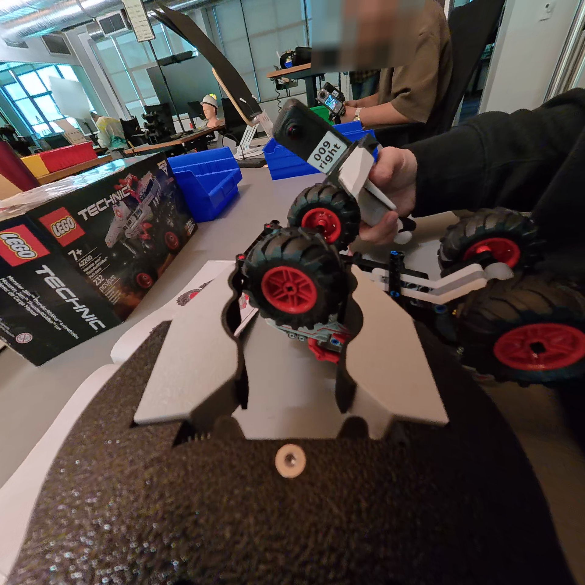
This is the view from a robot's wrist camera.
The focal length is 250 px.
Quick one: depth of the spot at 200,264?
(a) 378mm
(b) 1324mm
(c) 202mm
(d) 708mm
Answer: (a)
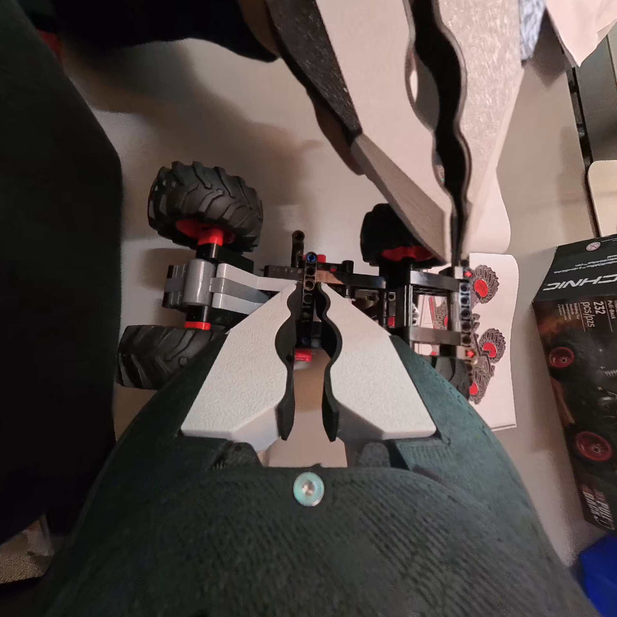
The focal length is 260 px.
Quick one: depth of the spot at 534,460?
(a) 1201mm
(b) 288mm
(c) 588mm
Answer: (b)
